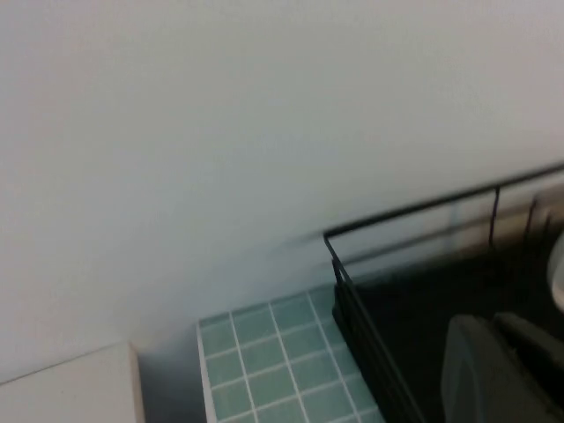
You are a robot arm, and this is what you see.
Q1. How much distance separates the camera from the spot at pixel <288, 157>, in centimeters?
A1. Approx. 51.9 cm.

Q2. Given the spot at pixel <163, 80> and the spot at pixel <109, 353>, return the one farther from the camera.
A2. The spot at pixel <109, 353>.

Q3. Estimate the true distance between the spot at pixel <109, 353> and the spot at pixel <163, 80>. In centimeters, please.
A3. Approx. 35.8 cm.

Q4. Find the distance between the spot at pixel <538, 236> and the camera. In centimeters, please.
A4. Approx. 69.5 cm.

Q5. What's the distance from my viewpoint to the spot at pixel <463, 19>, in centimeters?
A5. Approx. 47.4 cm.

Q6. I'd like the distance from the camera to the spot at pixel <417, 350>. In centimeters, please.
A6. Approx. 58.7 cm.

